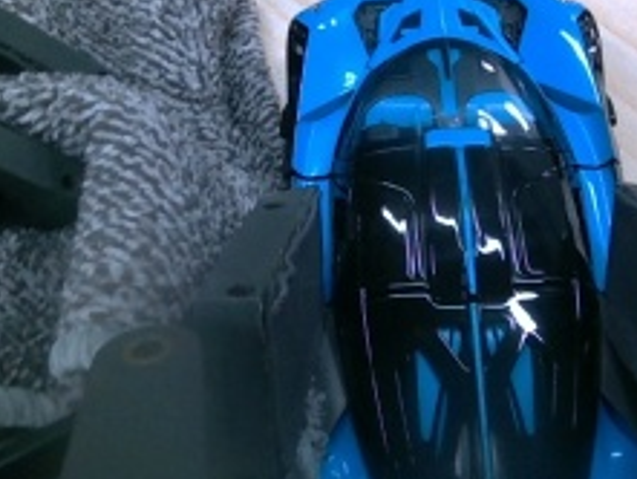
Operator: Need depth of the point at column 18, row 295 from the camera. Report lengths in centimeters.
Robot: 9.7
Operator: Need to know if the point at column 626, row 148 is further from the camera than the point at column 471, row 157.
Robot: yes
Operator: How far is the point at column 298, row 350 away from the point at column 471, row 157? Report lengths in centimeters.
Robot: 4.5
